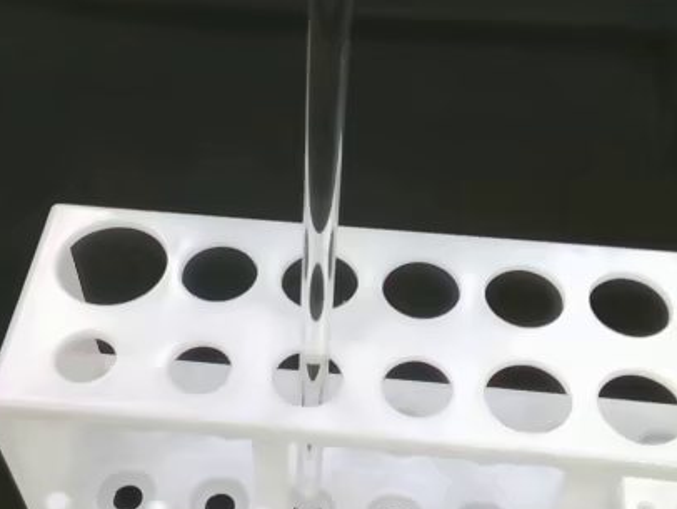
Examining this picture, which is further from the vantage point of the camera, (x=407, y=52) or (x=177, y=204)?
(x=407, y=52)

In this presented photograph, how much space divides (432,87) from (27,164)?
183mm

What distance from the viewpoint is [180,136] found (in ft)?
1.453

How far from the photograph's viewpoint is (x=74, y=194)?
0.420m

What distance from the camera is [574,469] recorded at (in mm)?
256

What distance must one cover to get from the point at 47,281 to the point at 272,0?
26.3 centimetres

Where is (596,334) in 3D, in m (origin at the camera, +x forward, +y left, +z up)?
(0.276, -0.069, -0.022)

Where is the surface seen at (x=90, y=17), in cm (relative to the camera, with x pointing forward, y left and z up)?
(49.2, 12.0, 11.5)

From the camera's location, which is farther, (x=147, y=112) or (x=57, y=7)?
(x=57, y=7)

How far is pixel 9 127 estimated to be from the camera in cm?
44.4

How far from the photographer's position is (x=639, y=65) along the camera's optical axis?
48.0cm

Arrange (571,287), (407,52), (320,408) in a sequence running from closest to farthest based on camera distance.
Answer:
(320,408) < (571,287) < (407,52)

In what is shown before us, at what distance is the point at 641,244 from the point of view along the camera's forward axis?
16.18 inches

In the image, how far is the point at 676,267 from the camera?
29.1cm

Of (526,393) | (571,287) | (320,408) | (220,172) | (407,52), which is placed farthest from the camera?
(407,52)

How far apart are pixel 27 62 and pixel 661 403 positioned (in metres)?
0.313

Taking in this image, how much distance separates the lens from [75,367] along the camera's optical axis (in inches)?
10.70

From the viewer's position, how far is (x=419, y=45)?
0.486 m

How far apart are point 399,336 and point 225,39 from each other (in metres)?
0.255

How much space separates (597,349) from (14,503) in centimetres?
19.4

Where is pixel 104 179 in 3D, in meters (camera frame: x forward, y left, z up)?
(0.426, 0.098, 0.032)

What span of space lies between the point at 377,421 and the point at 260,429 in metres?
0.029
